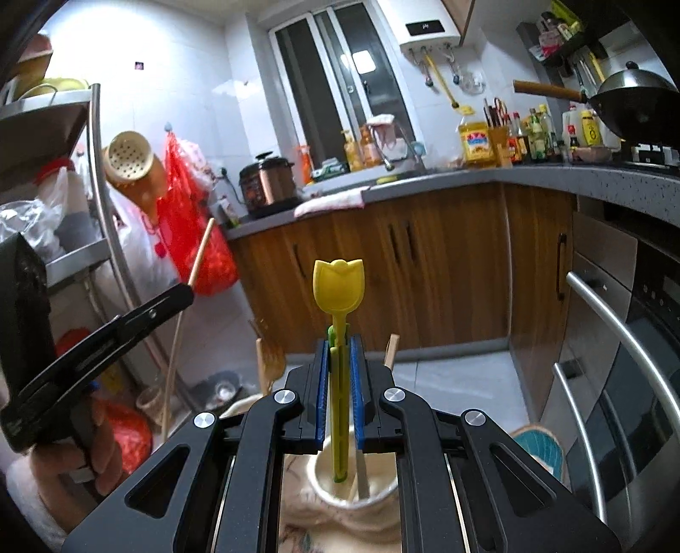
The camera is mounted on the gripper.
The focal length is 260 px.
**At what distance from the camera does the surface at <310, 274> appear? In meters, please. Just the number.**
1.104

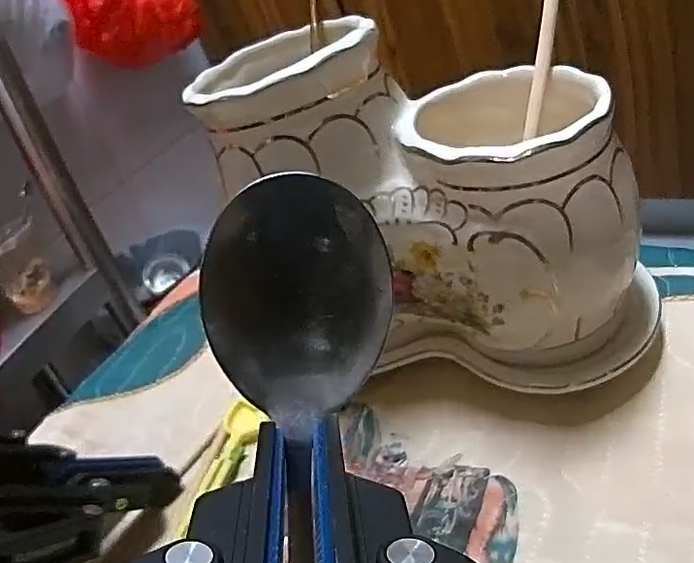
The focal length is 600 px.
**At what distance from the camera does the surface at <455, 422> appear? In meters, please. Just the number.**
0.246

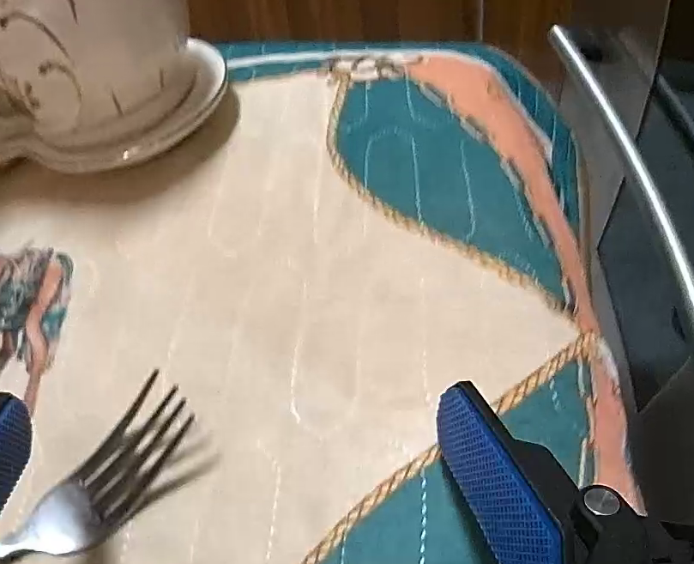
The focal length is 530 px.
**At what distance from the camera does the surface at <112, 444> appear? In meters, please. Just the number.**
0.137

